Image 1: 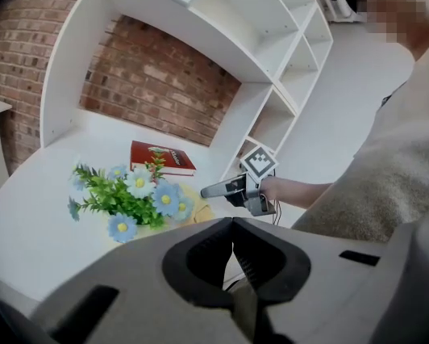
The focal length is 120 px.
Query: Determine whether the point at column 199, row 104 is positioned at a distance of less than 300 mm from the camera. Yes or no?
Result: No.
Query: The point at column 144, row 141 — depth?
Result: 540 mm or so.
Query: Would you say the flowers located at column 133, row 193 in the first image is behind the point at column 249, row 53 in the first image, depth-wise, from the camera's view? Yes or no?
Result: No.
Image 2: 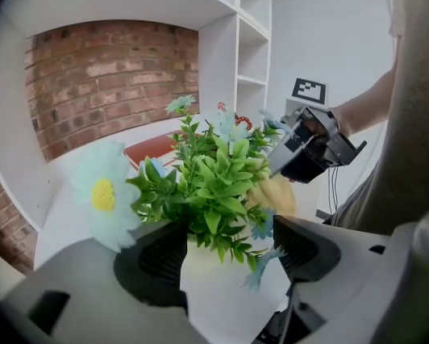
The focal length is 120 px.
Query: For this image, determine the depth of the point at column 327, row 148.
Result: The point at column 327, row 148 sits about 129 mm away.
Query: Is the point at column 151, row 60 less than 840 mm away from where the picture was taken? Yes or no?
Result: Yes.
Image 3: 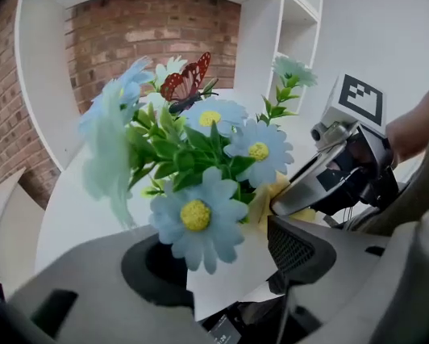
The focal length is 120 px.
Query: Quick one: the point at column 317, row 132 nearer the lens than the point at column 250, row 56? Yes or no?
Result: Yes.
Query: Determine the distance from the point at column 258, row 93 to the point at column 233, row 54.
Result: approx 316 mm
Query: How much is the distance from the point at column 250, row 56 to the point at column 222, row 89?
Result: About 201 mm.
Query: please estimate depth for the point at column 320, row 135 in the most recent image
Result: About 121 mm.
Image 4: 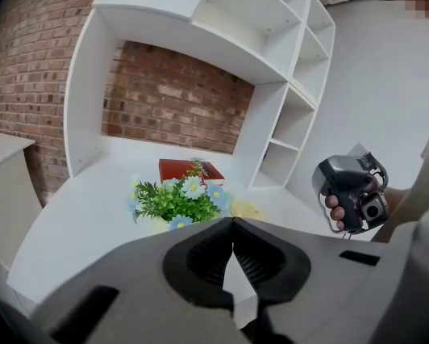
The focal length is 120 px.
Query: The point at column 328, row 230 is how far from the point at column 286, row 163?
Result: Around 434 mm.
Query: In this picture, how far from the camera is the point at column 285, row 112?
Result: Somewhere near 638 mm.
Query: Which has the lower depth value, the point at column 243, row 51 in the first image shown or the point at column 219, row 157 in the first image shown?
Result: Going with the point at column 243, row 51 in the first image shown.
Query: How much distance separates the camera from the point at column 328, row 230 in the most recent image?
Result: 414 mm or so.
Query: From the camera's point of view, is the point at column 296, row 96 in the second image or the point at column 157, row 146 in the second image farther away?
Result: The point at column 157, row 146 in the second image lies farther out.
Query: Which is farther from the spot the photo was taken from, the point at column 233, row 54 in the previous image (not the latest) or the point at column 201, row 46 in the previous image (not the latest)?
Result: The point at column 233, row 54 in the previous image (not the latest) is deeper.
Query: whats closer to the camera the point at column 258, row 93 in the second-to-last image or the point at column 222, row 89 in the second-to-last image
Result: The point at column 258, row 93 in the second-to-last image is nearer the lens.
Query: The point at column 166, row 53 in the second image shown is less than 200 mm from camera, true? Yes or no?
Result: No.
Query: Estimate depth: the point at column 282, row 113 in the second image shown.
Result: About 692 mm.
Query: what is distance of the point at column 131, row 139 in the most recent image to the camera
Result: It's roughly 505 mm from the lens.
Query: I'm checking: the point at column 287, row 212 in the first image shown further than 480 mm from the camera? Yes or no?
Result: Yes.
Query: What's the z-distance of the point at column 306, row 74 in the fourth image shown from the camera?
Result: It's about 472 mm away.
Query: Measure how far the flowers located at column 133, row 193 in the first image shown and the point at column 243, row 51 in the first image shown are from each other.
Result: About 476 mm, straight-line.
